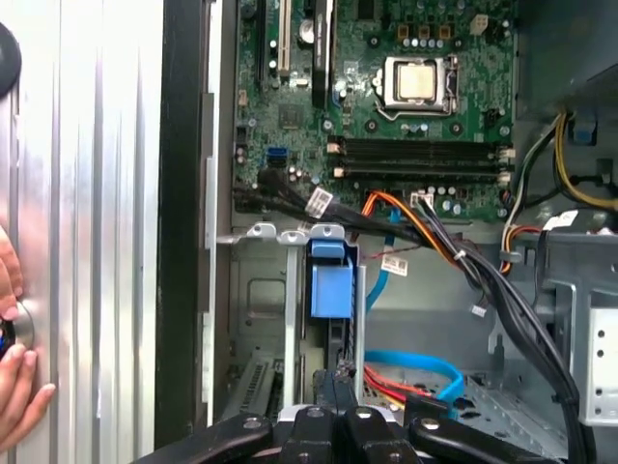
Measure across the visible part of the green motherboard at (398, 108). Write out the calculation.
Actual size ≈ 24.3 cm
Edge pixels: (237, 105), (512, 111)
Size in the image = sqrt((512 - 237)^2 + (111 - 105)^2) = 275 px
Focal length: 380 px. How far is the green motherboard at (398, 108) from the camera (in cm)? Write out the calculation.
Depth = focal length * actual size / size in the image = 380 * 24.3 / 275 = 33.6 cm
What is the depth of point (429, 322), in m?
0.358
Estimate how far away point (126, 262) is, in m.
0.357
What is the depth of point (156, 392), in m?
0.182
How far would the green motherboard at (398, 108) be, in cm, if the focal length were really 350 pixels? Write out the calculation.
Depth = focal length * actual size / size in the image = 350 * 24.3 / 275 = 30.9 cm
